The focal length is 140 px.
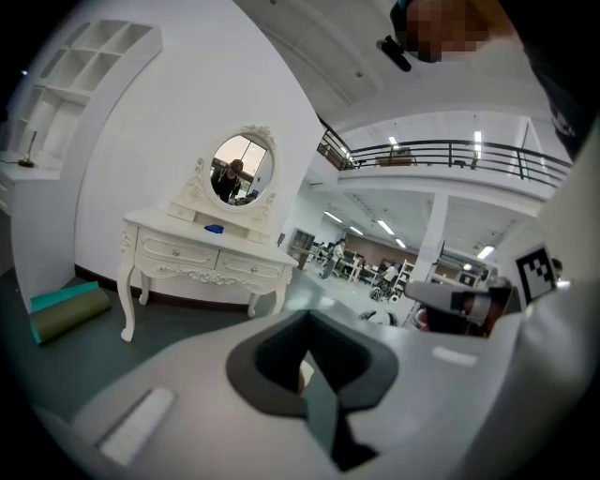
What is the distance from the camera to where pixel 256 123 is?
85.6 cm

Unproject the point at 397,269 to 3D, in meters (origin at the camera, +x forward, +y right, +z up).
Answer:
(4.789, 3.598, -1.165)

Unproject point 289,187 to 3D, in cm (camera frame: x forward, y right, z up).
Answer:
(118.2, -13.1, 44.8)

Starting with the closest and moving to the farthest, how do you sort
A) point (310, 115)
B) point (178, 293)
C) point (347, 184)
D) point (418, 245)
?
point (178, 293)
point (310, 115)
point (347, 184)
point (418, 245)

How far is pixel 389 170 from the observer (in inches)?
94.70

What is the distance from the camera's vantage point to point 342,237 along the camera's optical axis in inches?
212.36

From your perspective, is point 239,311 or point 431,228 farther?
point 431,228

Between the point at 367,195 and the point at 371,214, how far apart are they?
132.3 cm

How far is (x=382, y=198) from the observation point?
3.189m

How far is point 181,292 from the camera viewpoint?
0.888 meters

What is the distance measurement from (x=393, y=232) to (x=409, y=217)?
1.133 m

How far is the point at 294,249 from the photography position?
4725 millimetres

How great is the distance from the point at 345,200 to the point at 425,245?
2.868 m

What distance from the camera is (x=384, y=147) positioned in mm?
2821

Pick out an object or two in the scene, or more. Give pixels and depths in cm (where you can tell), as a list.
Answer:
- dressing desk (202,258): 60.4 cm
- green rolled mat (65,313)

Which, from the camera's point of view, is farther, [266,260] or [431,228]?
[431,228]

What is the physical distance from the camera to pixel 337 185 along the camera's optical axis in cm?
350.7

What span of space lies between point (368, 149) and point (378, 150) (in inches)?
10.32
